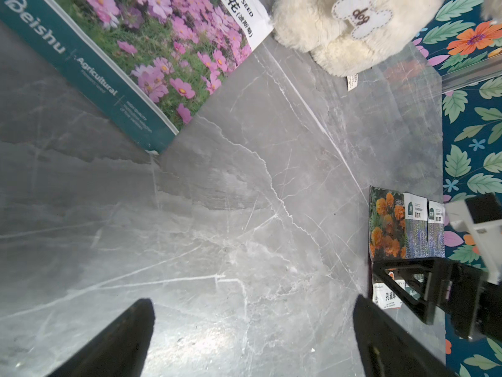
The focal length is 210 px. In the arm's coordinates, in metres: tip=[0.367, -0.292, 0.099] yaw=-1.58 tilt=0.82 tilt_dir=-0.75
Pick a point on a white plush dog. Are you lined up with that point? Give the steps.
White plush dog: pixel (350, 33)
Spot straight below the gripper: (194, 269)
Gap right in the picture ≈ 0.128 m
Gap up in the picture ≈ 0.204 m
Picture right, in the arm's axes = (cos(yaw), sin(yaw)) = (cos(-1.58), sin(-1.58)) = (-0.009, -1.000)
Picture up, in the arm's axes = (-sin(yaw), cos(yaw)) = (1.000, -0.009)
Move = gap right · picture right + gap up · picture up = 0.128 · (-0.009, -1.000) + 0.204 · (1.000, -0.009) = (0.203, -0.130) m
Target = tip + move = (0.367, -0.292) + (0.203, -0.130) = (0.570, -0.422) m
Length of the move = √(0.203² + (-0.130)²) = 0.241 m
Lined up (within 0.02 m)? 0.241 ≥ 0.02, so no
